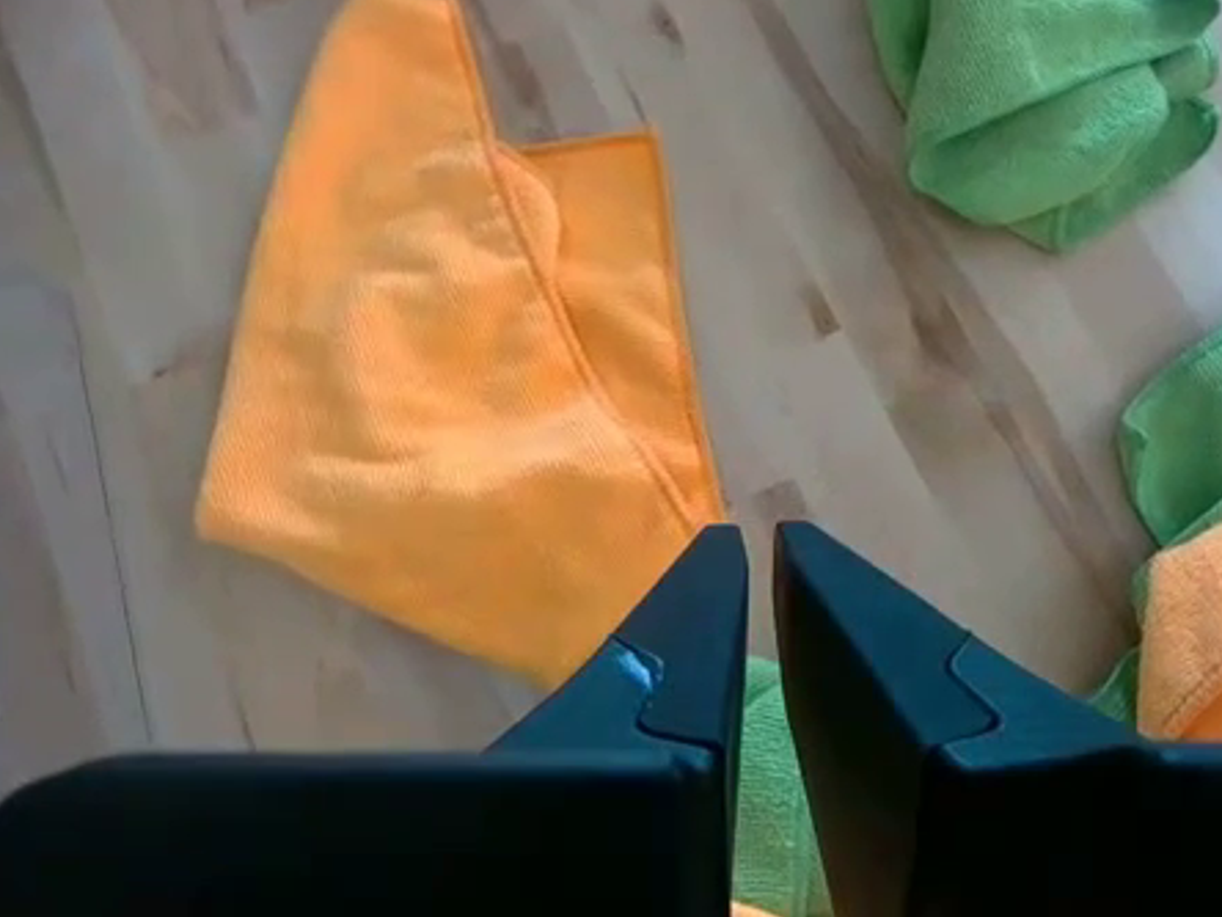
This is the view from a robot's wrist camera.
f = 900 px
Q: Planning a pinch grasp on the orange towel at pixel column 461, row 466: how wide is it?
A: 0.189 metres.
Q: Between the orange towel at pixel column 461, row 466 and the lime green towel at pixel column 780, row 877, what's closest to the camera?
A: The lime green towel.
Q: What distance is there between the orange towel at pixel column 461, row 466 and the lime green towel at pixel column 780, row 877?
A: 0.168 metres.
